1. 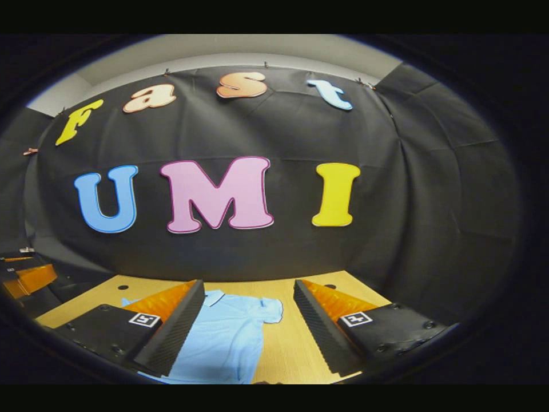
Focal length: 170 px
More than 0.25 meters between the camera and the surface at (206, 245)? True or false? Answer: True
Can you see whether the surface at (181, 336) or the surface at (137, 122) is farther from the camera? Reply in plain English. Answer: Between the surface at (181, 336) and the surface at (137, 122), the more distant from the lens is the surface at (137, 122).
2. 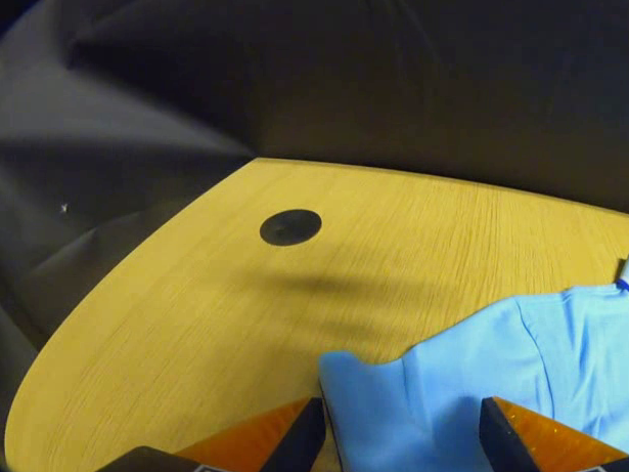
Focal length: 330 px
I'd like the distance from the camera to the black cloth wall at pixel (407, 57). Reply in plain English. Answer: Relative to the camera, the black cloth wall at pixel (407, 57) sits at a depth of 0.211 meters.
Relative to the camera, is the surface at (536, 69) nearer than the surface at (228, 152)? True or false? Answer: True
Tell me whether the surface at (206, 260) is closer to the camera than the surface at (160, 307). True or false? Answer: False
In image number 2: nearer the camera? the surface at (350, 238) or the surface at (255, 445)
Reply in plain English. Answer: Comparing the surface at (350, 238) with the surface at (255, 445), the nearer to the camera is the surface at (255, 445).
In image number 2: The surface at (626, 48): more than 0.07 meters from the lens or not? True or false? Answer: True
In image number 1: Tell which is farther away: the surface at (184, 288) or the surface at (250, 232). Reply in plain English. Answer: Between the surface at (184, 288) and the surface at (250, 232), the one lying at greater depth is the surface at (250, 232).
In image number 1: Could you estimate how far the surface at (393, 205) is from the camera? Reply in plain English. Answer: The camera sees the surface at (393, 205) at a depth of 0.719 meters.
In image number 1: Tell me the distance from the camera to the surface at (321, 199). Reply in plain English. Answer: The distance between the lens and the surface at (321, 199) is 0.642 meters.
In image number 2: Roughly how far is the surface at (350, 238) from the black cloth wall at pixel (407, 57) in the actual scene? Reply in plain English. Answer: A straight line from the surface at (350, 238) to the black cloth wall at pixel (407, 57) would be 0.163 meters long.
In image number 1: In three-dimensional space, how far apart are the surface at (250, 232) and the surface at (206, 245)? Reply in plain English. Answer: In the real scene, the surface at (250, 232) and the surface at (206, 245) are separated by 0.175 meters, point to point.
